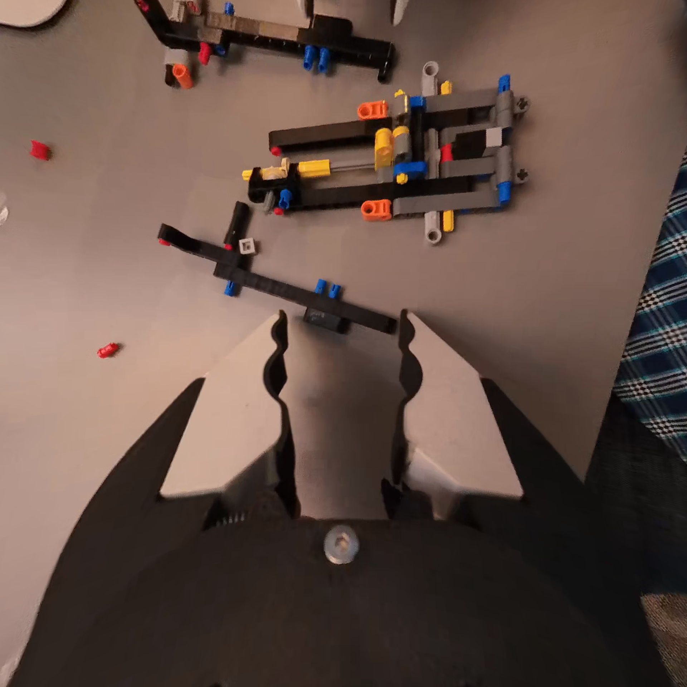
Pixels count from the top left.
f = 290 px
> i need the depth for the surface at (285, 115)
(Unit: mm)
161 millimetres
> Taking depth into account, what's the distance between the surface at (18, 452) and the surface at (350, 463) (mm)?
203 millimetres
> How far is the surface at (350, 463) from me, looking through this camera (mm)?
155 millimetres
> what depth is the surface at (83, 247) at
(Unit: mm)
173 millimetres
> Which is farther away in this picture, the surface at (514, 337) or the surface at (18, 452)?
the surface at (18, 452)
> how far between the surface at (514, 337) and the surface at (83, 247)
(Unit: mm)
251 millimetres
